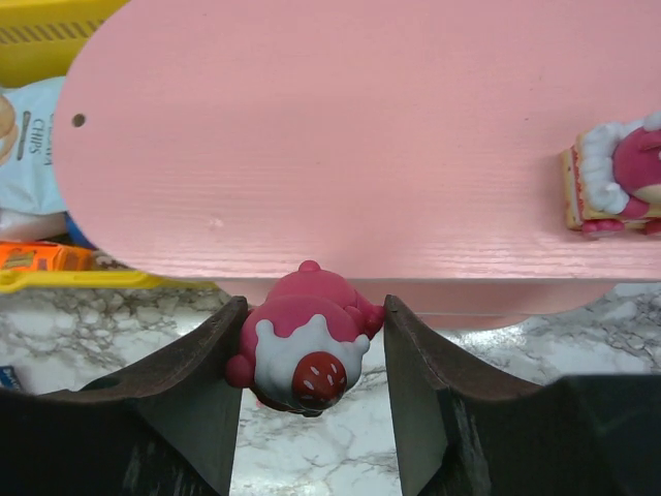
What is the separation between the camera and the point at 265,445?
51.7 centimetres

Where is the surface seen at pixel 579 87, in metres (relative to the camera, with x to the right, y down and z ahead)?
(0.118, -0.078, 0.191)

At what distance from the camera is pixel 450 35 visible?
0.674 feet

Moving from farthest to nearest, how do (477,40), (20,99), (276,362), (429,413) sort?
(20,99) → (477,40) → (276,362) → (429,413)

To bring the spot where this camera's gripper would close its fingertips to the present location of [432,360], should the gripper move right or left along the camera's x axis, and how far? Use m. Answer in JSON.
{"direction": "right", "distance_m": 0.027}

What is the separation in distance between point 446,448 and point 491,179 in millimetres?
155

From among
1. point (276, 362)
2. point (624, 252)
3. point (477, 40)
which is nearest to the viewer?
point (276, 362)

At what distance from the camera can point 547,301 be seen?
329mm

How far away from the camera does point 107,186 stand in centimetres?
21.7

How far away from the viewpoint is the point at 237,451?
52.0 centimetres

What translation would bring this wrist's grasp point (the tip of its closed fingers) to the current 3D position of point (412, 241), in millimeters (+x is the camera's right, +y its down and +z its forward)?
(43, -24, 40)

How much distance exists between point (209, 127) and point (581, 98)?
18.6 centimetres

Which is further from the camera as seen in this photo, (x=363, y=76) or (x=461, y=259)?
(x=363, y=76)

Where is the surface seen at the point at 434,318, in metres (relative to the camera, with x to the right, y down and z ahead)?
(0.122, 0.083, 0.490)

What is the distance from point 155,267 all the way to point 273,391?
4.95 inches

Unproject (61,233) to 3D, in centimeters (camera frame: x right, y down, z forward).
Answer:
(-35.6, -2.2, 52.6)

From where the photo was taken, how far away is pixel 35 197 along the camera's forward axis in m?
0.489

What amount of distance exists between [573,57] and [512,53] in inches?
1.11

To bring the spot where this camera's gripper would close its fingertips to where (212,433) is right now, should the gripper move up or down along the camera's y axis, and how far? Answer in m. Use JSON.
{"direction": "down", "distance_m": 0.022}

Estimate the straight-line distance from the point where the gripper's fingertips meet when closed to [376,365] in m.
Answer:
0.399

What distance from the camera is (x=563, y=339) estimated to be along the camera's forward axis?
49.9 cm

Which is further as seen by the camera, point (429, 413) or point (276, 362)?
point (276, 362)

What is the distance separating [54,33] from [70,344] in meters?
0.413

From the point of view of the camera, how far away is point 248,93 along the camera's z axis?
21.6 centimetres

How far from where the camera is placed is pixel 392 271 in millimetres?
189

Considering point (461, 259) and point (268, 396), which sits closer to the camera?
point (268, 396)

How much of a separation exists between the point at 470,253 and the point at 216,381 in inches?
5.14
